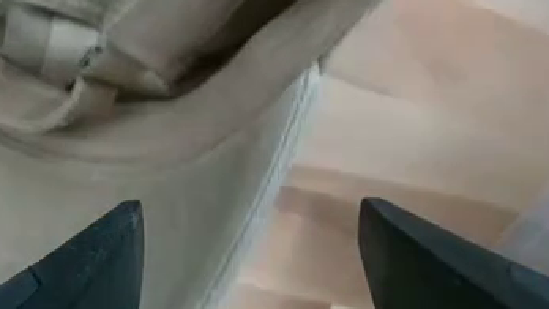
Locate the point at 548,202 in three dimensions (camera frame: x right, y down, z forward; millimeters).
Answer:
(126, 22, 254)

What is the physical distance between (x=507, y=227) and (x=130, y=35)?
0.195 metres

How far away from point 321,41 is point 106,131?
0.286 feet

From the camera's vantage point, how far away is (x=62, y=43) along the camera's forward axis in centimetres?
17.0

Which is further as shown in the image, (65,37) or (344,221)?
(344,221)

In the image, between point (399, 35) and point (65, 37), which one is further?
point (399, 35)

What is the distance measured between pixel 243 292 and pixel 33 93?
11.9 cm

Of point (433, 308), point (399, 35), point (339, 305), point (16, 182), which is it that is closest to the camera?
point (433, 308)

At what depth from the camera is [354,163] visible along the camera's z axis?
217 millimetres

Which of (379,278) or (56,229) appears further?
(56,229)

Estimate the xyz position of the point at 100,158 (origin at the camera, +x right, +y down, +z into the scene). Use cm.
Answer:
(-6.4, 0.1, 18.2)

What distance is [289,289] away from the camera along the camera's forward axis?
22.9cm

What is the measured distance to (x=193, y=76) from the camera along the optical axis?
17.0 centimetres

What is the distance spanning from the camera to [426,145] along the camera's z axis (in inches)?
8.93

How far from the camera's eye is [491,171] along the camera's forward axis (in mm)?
242

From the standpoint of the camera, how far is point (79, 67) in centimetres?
16.9

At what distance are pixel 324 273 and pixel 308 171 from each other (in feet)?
0.164

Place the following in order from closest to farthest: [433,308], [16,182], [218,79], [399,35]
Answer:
[433,308]
[218,79]
[16,182]
[399,35]

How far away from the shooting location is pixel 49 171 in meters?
0.182

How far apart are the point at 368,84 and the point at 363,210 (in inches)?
4.29

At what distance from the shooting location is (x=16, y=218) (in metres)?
0.182

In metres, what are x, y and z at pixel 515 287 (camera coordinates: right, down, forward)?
(0.032, 0.018, 0.073)

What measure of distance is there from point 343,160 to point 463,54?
6.7 centimetres
